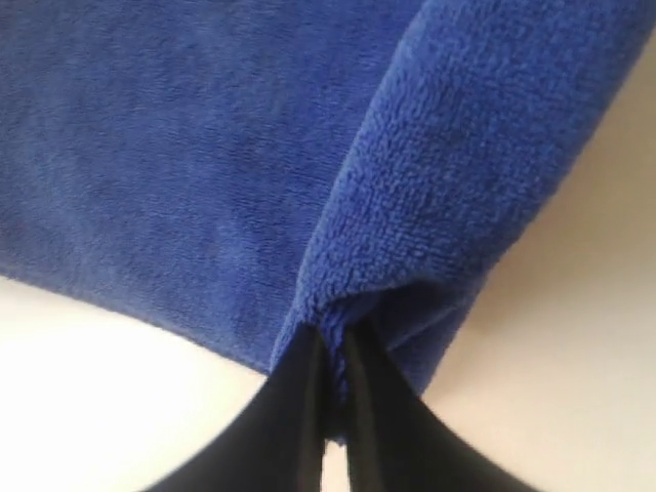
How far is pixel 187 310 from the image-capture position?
0.178 metres

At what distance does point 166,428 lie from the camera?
194 mm

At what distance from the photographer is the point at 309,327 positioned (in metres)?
0.110

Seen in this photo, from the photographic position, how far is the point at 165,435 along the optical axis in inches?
7.66

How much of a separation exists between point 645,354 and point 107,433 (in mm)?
192

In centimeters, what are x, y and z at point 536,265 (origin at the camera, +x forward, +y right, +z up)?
(14.9, 6.2, -1.3)

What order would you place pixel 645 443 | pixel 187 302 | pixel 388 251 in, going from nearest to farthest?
pixel 388 251
pixel 645 443
pixel 187 302

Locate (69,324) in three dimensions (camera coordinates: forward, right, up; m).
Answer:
(0.209, -0.106, -0.042)

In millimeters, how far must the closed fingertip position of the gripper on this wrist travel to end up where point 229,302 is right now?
62

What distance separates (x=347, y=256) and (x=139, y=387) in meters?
0.132

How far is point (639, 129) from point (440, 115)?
70mm

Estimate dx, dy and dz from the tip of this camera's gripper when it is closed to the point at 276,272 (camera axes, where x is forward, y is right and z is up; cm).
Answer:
(4.7, -1.8, 1.6)

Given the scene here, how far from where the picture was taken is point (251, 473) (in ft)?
0.205

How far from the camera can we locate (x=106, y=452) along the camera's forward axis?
204 mm

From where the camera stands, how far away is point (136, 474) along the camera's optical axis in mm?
199

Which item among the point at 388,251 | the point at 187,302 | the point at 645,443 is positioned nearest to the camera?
the point at 388,251

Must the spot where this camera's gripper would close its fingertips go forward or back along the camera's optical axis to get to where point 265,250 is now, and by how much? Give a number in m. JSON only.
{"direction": "forward", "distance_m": 0.050}

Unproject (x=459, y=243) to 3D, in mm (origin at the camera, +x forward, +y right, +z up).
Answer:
(111, 29, -4)

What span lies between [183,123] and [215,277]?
0.193 feet

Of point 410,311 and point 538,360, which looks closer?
point 410,311

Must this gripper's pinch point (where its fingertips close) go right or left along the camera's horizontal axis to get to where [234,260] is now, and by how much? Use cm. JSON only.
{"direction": "left", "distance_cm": 3.3}

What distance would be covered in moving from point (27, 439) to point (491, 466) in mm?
221

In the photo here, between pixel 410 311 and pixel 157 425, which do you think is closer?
pixel 410 311

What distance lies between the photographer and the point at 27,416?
0.710ft

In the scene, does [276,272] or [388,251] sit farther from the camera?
[276,272]

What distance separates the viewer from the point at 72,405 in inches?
8.24

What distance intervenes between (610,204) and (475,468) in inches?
4.21
